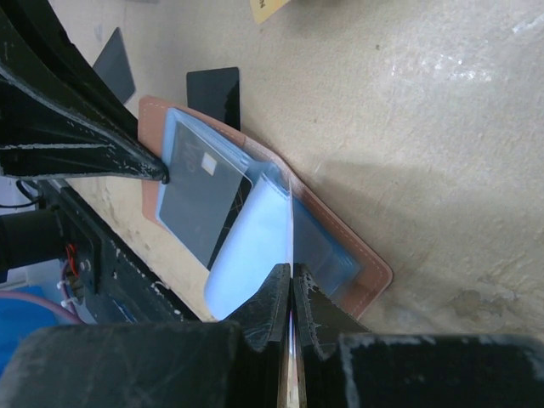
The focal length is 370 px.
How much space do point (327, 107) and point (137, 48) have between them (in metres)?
0.187

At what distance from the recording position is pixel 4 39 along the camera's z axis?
152 mm

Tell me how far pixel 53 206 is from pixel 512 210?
48.3cm

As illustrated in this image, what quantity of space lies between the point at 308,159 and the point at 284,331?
0.110 metres

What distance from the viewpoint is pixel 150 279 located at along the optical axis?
1.089 ft

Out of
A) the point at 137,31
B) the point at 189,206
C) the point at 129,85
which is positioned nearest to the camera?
the point at 189,206

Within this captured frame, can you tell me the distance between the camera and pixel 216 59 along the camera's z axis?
0.215 meters

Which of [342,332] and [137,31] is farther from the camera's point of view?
[137,31]

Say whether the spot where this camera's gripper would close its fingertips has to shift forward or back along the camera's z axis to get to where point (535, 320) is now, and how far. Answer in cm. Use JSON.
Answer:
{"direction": "back", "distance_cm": 3.2}

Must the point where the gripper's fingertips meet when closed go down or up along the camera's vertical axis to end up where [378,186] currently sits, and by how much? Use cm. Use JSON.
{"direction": "up", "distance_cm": 3.5}

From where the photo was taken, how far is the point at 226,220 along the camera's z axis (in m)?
0.205

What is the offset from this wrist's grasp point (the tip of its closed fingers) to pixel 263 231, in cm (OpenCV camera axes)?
(-1.3, -1.5, 3.6)

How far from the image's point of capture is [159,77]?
264 mm

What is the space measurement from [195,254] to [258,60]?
12.3 cm

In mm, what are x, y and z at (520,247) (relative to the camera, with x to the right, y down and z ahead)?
(82, 14, 115)

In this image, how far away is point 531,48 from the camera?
4.13 inches

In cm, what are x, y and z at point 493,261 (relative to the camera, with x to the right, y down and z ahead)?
(7.7, 2.0, 12.2)

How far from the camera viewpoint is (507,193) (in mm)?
116

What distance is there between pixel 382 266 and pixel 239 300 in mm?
88

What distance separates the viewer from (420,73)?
0.429 ft

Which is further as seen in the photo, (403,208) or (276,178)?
(276,178)

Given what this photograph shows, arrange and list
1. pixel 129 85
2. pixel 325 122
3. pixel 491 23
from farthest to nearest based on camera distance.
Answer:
pixel 129 85 → pixel 325 122 → pixel 491 23

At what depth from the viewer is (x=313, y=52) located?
0.539ft

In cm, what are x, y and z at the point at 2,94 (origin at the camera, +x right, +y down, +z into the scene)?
(-12.3, -5.0, 17.6)

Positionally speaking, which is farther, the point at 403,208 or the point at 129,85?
the point at 129,85

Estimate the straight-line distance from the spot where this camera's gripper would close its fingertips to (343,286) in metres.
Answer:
0.031

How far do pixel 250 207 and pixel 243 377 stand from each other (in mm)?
147
